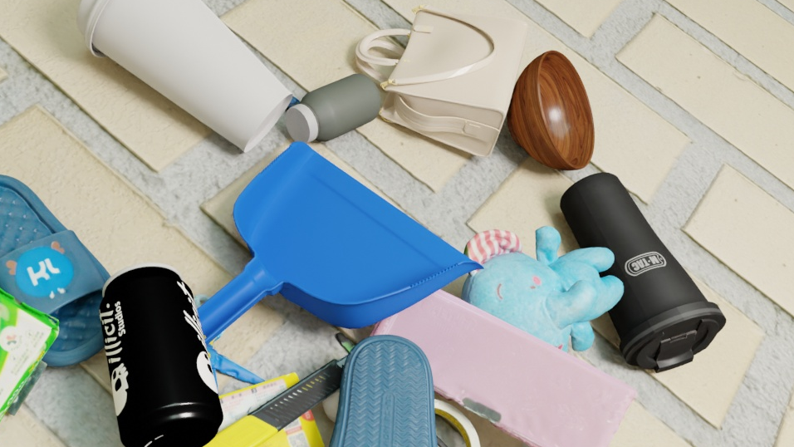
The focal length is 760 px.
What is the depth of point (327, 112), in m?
0.842
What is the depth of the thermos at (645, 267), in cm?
84.6
